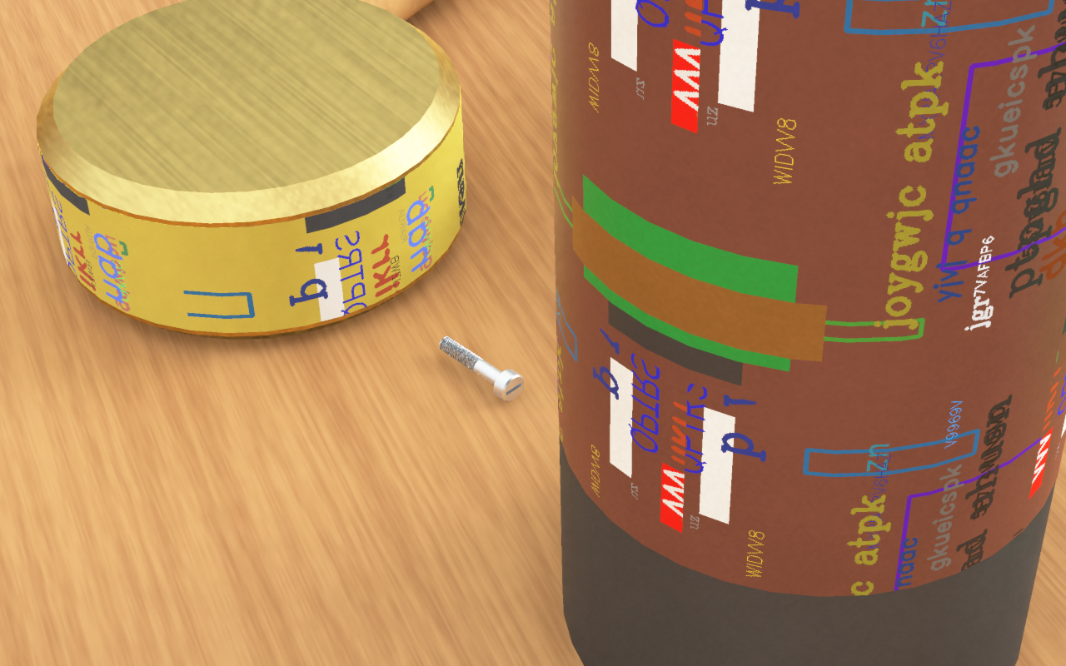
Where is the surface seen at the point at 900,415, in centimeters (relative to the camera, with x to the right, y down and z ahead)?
(4.6, 1.0, 23.4)

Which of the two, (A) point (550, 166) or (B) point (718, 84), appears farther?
(A) point (550, 166)

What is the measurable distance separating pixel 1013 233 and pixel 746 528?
0.183 ft

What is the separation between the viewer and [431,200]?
365 mm

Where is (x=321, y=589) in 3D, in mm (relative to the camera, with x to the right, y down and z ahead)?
(-36, 43, 312)

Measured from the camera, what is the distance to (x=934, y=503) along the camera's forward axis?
246mm

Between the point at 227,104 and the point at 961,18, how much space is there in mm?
199

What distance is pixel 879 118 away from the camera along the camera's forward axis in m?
0.206

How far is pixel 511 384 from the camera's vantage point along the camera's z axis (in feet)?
1.133

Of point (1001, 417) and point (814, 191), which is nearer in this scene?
point (814, 191)

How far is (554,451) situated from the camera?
33.7cm

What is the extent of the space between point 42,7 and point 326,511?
20.3 centimetres

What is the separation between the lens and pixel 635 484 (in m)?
0.257

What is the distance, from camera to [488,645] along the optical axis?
0.302m

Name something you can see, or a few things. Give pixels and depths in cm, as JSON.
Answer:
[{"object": "bolt", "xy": [500, 380], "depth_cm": 34.5}]

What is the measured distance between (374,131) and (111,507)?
3.43 inches

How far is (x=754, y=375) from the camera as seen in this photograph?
233mm
